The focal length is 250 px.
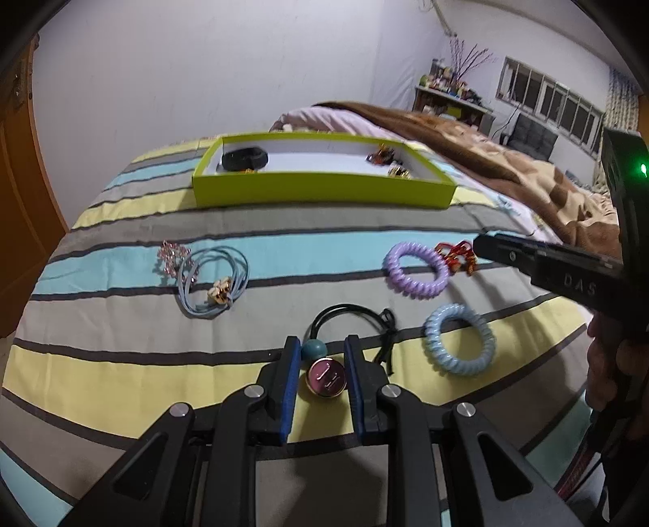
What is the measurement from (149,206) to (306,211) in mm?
171

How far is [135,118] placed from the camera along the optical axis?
70.3 cm

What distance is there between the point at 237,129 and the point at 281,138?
3.517 ft

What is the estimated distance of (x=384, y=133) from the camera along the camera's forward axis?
0.543 metres

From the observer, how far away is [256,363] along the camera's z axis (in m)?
0.123

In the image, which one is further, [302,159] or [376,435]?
[302,159]

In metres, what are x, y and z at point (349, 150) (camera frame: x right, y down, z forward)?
(0.043, -0.191, 0.334)

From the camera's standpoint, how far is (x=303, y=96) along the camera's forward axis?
1.206 m

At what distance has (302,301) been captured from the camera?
15.3 centimetres

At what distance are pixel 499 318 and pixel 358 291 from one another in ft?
0.387

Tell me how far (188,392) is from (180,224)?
0.492 ft

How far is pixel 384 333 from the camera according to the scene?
0.466 ft

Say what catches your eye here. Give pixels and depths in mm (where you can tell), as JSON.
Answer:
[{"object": "black hair tie", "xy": [351, 320]}, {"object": "blue coil ring", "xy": [458, 339]}, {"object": "striped bed cover", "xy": [121, 385], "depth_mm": 97}, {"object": "gold charm", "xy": [220, 293], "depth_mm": 135}]

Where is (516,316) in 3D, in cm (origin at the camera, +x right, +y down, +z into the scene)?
(16.5, 3.2, 16.0)

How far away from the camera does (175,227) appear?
0.191 m

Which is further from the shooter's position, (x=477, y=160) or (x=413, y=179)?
(x=477, y=160)

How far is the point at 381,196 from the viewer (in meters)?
0.236

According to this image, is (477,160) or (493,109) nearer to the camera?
(477,160)
